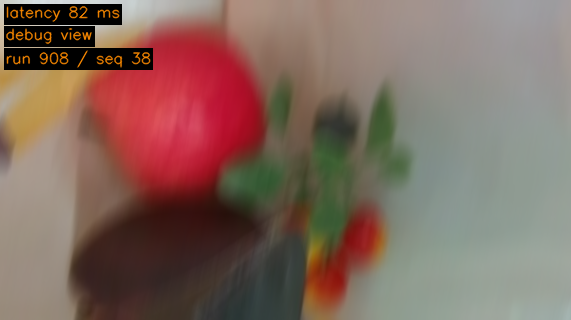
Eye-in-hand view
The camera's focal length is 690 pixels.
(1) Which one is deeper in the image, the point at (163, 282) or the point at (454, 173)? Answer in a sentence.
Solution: I think the point at (454, 173).
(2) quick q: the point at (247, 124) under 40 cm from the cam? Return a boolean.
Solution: True
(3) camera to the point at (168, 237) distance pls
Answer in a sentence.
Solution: I'd say 29.7 cm.
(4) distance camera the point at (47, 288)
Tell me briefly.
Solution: Maybe 35.2 cm.
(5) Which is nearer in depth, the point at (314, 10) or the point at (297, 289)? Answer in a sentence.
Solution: I'd say the point at (297, 289).
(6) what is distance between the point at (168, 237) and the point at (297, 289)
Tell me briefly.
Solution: Close to 15.9 cm.
